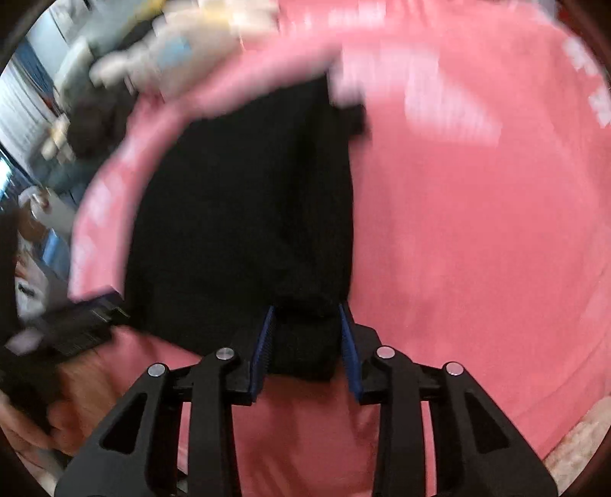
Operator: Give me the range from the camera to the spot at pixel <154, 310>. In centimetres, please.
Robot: 15.8
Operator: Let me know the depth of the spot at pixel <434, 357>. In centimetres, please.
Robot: 10.8
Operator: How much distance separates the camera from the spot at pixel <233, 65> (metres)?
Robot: 0.431
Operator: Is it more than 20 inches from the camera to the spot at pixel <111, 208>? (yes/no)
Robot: no
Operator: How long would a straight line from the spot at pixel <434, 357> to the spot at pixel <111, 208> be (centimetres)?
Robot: 50.7
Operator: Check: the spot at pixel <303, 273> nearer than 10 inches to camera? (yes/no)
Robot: yes
